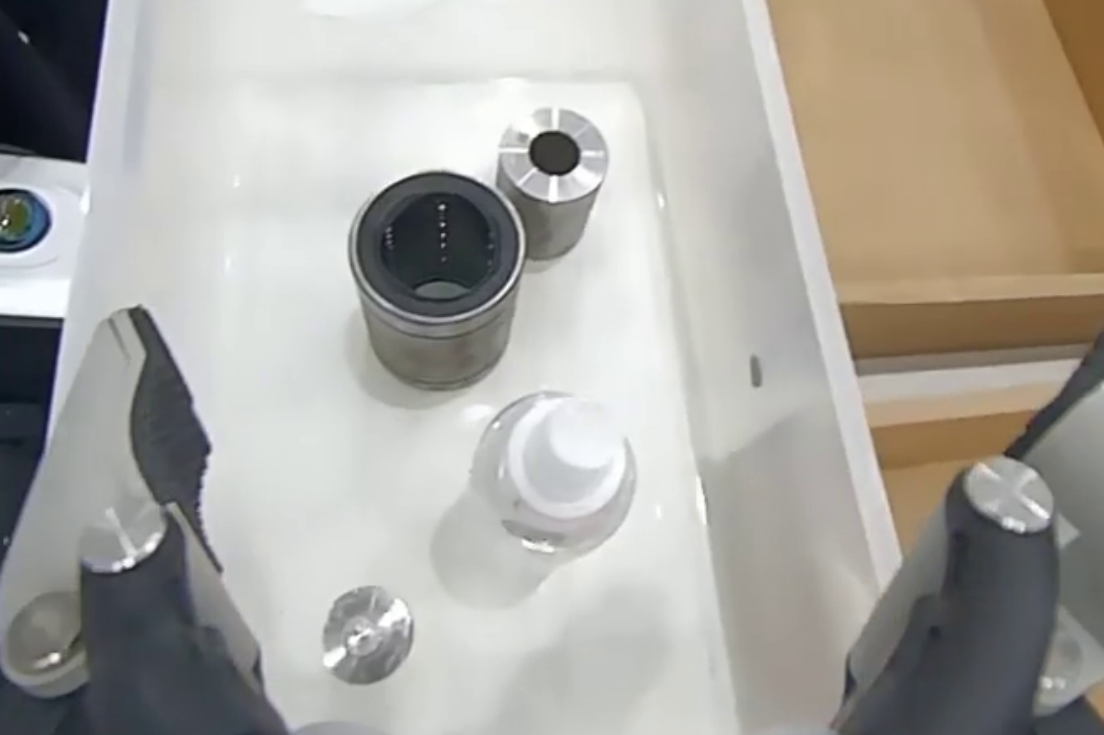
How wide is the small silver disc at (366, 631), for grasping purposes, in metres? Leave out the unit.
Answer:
0.024
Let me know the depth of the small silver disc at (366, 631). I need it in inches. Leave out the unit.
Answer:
8.4
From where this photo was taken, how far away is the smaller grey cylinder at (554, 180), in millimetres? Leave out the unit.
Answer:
275
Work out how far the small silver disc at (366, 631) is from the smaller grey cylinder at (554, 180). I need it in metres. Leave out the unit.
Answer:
0.148
